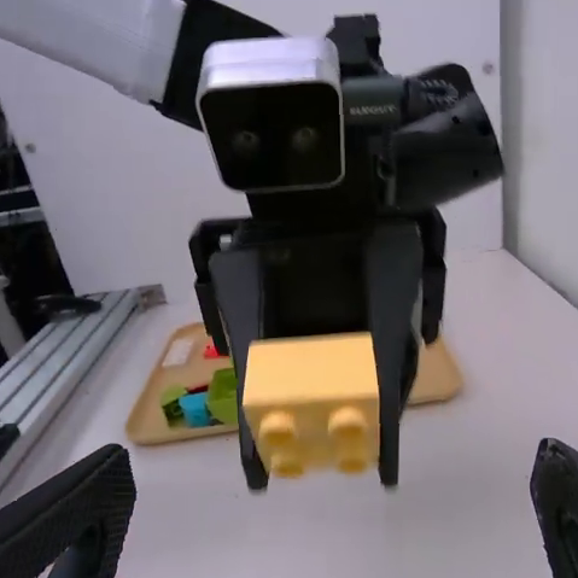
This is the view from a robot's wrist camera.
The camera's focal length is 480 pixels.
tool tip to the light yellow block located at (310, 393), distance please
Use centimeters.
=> 1.9cm, roughly.
